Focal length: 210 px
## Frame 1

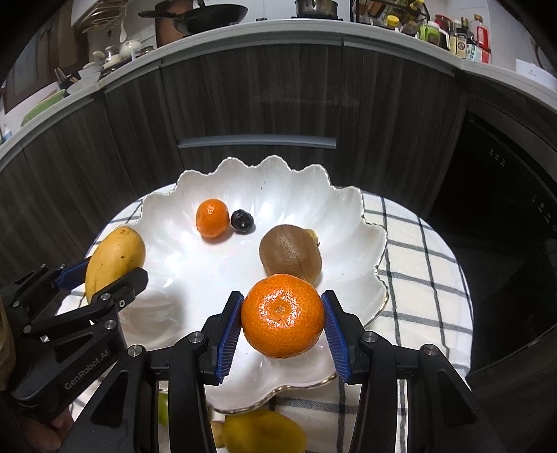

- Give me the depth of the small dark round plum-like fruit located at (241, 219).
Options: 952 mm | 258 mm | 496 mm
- 258 mm
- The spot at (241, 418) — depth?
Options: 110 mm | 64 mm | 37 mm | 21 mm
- 110 mm
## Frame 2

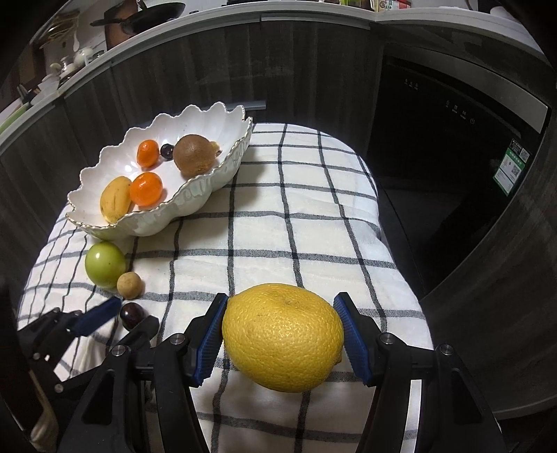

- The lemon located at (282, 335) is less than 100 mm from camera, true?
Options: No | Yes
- Yes
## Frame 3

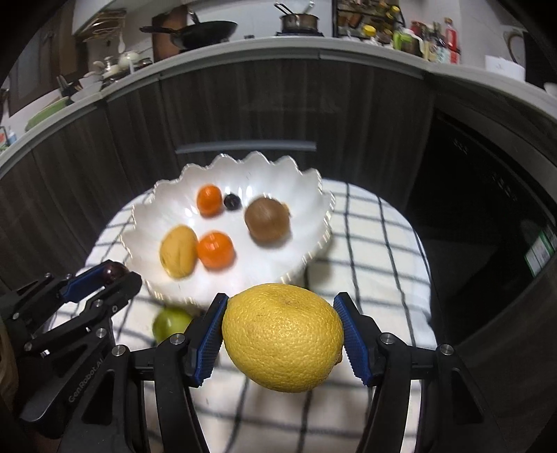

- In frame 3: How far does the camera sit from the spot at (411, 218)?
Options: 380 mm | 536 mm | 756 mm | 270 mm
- 756 mm
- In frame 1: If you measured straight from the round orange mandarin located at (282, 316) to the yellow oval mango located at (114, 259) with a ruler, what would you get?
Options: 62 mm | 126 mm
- 126 mm
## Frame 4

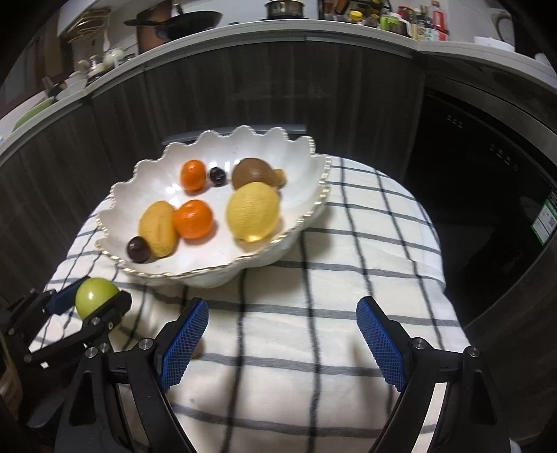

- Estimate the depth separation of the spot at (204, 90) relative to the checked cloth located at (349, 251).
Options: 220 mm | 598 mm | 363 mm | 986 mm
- 363 mm
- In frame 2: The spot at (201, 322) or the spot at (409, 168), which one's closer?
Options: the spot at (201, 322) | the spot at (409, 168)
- the spot at (201, 322)
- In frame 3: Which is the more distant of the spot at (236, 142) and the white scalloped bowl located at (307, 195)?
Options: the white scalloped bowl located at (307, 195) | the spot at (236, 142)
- the spot at (236, 142)
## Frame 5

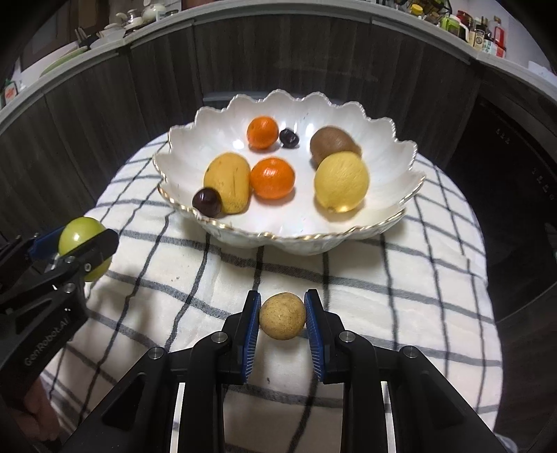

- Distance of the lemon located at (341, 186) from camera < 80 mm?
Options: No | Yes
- No
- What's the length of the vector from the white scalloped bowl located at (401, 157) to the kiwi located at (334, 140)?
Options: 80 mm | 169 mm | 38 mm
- 80 mm
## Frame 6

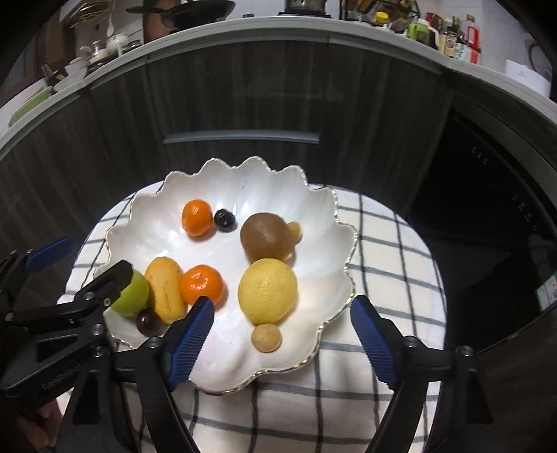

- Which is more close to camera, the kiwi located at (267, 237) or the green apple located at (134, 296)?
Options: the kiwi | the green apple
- the green apple
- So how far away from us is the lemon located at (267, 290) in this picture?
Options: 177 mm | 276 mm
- 177 mm
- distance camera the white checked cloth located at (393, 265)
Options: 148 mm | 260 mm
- 260 mm
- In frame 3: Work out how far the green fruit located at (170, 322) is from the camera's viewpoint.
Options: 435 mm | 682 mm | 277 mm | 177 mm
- 177 mm
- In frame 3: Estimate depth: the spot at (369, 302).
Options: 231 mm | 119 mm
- 231 mm
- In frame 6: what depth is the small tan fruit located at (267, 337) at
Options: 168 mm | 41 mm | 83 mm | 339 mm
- 168 mm
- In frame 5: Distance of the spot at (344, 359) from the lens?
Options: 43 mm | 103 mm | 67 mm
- 67 mm
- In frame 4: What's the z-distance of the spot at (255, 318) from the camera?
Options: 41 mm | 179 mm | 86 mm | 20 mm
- 179 mm
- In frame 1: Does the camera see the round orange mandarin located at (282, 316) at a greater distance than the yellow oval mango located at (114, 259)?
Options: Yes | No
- No
